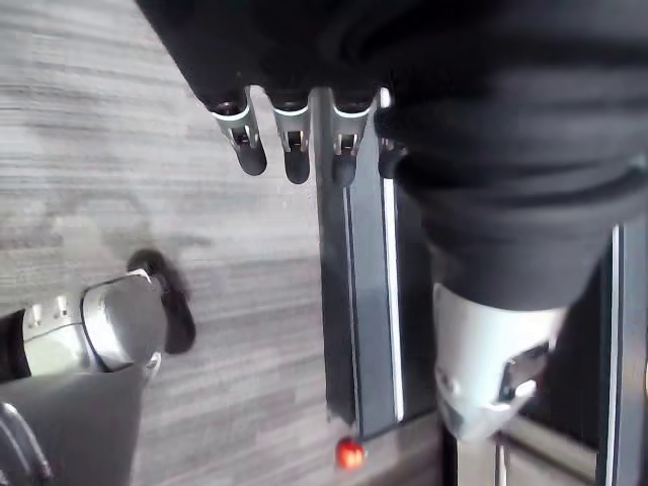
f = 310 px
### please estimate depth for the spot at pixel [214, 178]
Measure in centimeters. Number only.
60.6

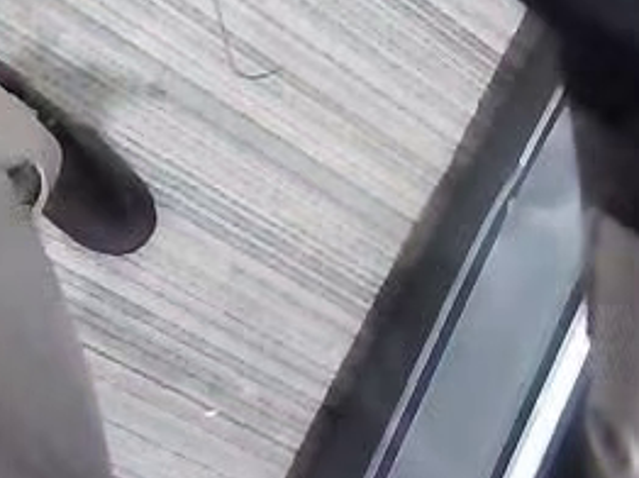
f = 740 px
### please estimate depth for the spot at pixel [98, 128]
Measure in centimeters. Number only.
57.5

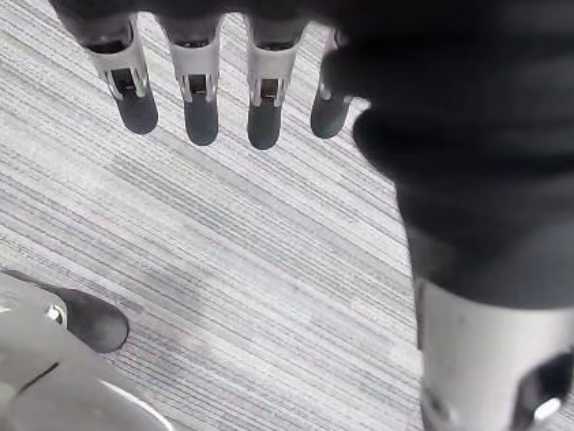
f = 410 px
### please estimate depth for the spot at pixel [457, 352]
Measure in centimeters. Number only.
9.3

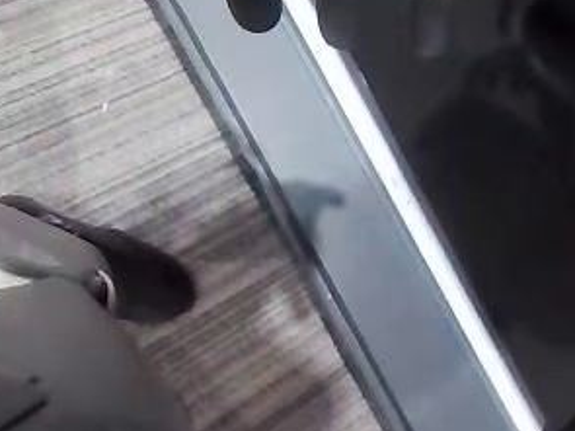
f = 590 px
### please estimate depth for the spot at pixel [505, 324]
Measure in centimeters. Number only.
49.0

